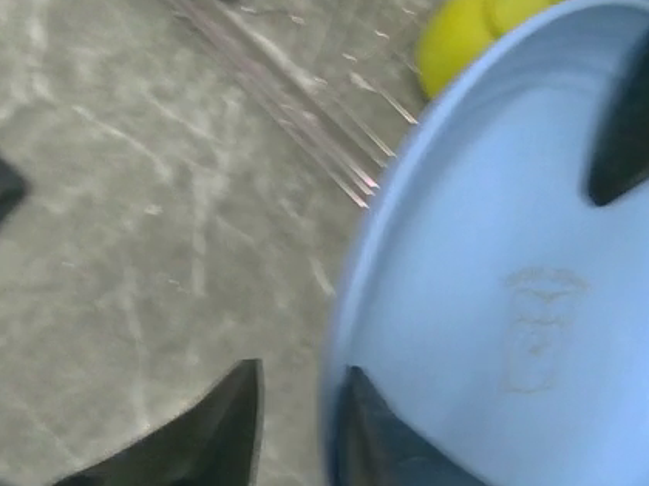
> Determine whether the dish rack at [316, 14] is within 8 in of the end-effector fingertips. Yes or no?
no
